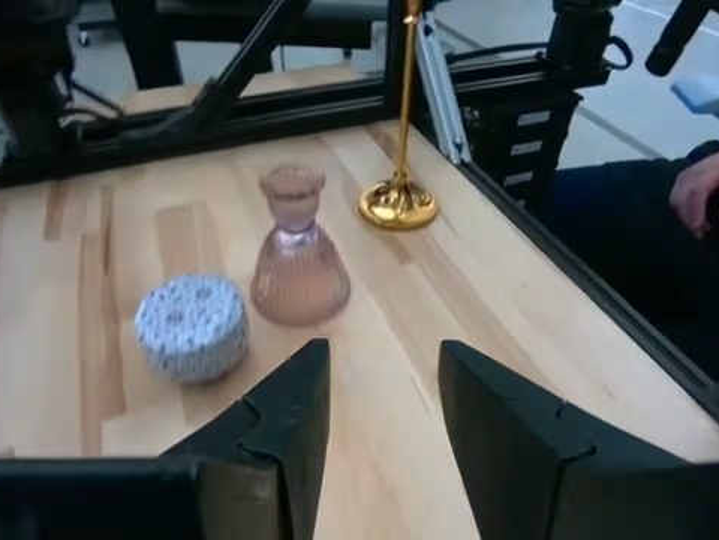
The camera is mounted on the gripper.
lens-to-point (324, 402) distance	9 centimeters
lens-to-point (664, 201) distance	70 centimeters
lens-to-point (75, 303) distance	33 centimeters
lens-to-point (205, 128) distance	47 centimeters
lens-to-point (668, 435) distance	27 centimeters
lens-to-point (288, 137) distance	51 centimeters
